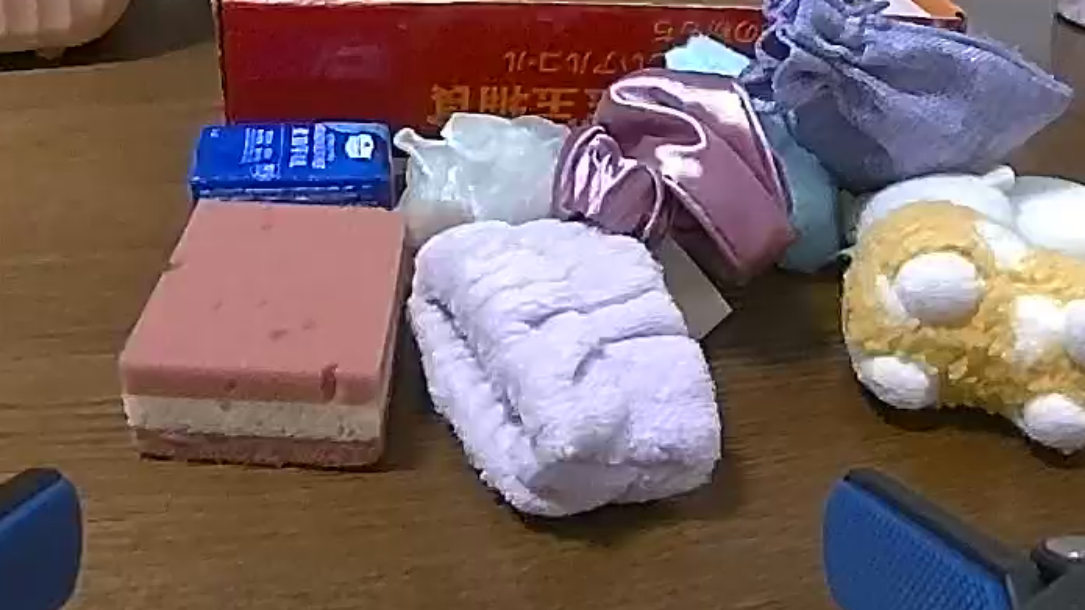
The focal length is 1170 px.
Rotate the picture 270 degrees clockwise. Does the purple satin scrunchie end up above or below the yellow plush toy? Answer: Below.
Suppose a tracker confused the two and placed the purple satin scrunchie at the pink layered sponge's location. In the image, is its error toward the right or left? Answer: Left.
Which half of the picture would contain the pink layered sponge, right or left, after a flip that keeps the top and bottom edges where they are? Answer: Right.
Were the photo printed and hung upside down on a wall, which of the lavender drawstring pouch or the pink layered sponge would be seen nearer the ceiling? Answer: The pink layered sponge.
